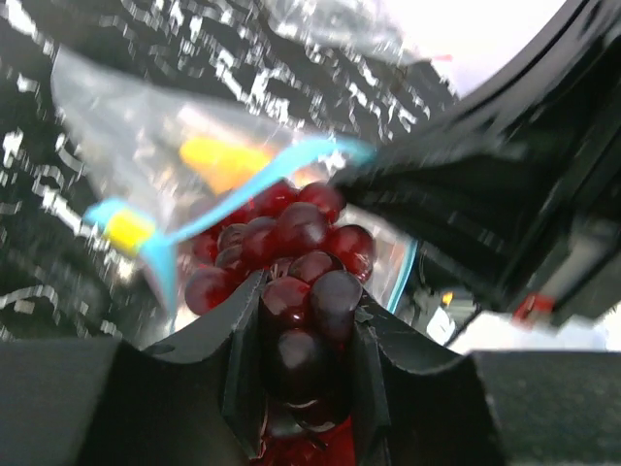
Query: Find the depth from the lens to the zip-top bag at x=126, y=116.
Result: 31.4 centimeters.
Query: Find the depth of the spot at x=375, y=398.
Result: 7.5 centimeters.
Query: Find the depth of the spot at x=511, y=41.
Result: 52.0 centimeters.
